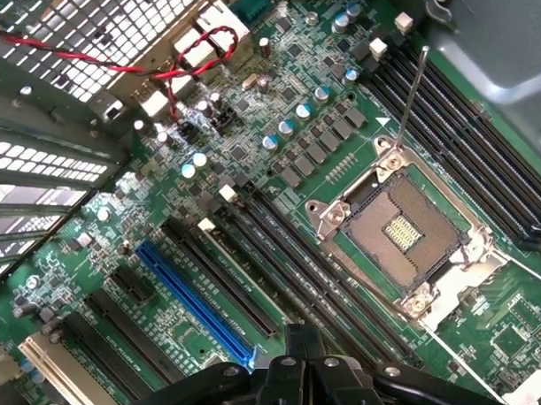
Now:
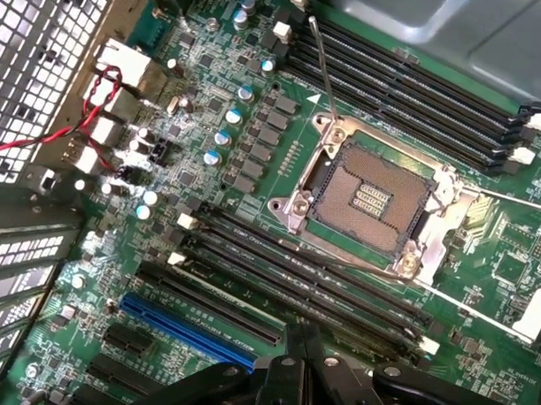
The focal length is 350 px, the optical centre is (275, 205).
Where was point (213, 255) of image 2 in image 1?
[239, 234]
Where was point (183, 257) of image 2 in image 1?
[213, 226]
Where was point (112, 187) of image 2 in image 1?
[168, 137]
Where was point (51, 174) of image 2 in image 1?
[119, 106]
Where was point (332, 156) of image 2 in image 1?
[381, 180]
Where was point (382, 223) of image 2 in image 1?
[405, 257]
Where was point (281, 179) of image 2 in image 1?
[326, 184]
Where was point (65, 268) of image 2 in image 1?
[95, 197]
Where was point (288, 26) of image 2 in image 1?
[385, 46]
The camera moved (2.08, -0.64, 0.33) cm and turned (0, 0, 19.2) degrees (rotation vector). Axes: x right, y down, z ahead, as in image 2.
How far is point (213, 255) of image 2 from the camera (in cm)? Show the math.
In image 1: (239, 234)
Lens distortion: small
With the camera's turn undone = (239, 234) rotated by (0, 0, -19.2) degrees = (251, 244)
Shift in x = 251 - 213 = 38 px
Pixels from centre = 251 - 275 = -24 px
Depth = (focal length * move right - pixels from centre * move ahead) / shift = (350 * 2.08 - (-24) * 0.33) / 38 = (728 - (-7.92)) / 38 = 735.92 / 38 = 19.4 cm
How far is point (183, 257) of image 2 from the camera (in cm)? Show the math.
In image 1: (213, 226)
Lens distortion: small
With the camera's turn undone = (213, 226) rotated by (0, 0, -19.2) degrees = (223, 245)
Shift in x = 223 - 183 = 40 px
Pixels from centre = 223 - 275 = -52 px
Depth = (focal length * move right - pixels from centre * move ahead) / shift = (350 * 2.08 - (-52) * 0.33) / 40 = (728 - (-17.16)) / 40 = 745.16 / 40 = 18.6 cm
